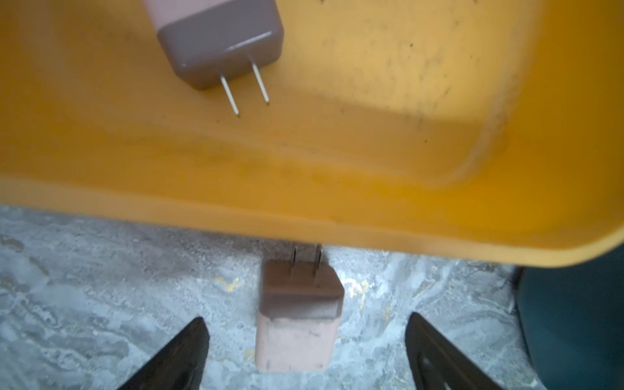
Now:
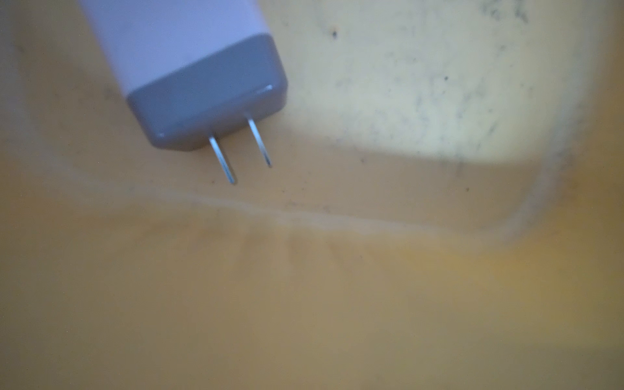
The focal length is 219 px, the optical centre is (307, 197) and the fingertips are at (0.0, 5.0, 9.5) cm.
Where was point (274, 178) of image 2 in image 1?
[270, 121]
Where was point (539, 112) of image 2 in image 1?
[483, 80]
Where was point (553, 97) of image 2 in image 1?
[495, 68]
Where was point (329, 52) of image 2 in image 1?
[317, 15]
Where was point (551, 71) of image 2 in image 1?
[494, 46]
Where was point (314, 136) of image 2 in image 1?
[303, 87]
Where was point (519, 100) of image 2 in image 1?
[468, 69]
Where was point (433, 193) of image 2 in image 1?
[399, 142]
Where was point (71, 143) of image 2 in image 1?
[96, 77]
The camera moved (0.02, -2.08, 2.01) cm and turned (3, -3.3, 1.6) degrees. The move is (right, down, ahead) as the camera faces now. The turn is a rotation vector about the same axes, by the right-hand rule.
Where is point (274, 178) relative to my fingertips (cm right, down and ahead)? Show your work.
Match in image 1: (270, 121)
Lens distortion: small, but non-square pixels can throw off triangulation
Estimated depth ≈ 8.5 cm
Right of the camera = (x - centre x) * depth / focal length = (274 - 307) * 8.5 / 219 = -1.3 cm
Down from the camera = (y - centre y) * depth / focal length = (178 - 197) * 8.5 / 219 = -0.7 cm
Offset = (right, down, depth) - fingertips = (-1.3, -0.7, 8.5) - (0.0, 5.0, 9.5) = (-1.3, -5.7, -1.0) cm
Between the fingers? no
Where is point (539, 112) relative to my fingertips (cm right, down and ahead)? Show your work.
Match in image 1: (483, 80)
Lens distortion: small
Without the rotation = (483, 80) rotated by (-3, 3.3, -1.6) degrees = (496, 84)
Shift in x = 496 - 539 = -43 px
Pixels from centre = 496 - 307 = 189 px
Depth = (focal length * move right - pixels from centre * move ahead) / shift = (219 * 0.02 - 189 * 2.01) / (-43) = (4.38 - 379.89) / (-43) = -375.51 / (-43) = 8.7 cm
Right of the camera ≈ 9.3 cm
Down from the camera ≈ -3.2 cm
Offset = (right, down, depth) - fingertips = (9.3, -3.2, 8.7) - (0.0, 5.0, 9.5) = (9.3, -8.2, -0.8) cm
Between the fingers? no
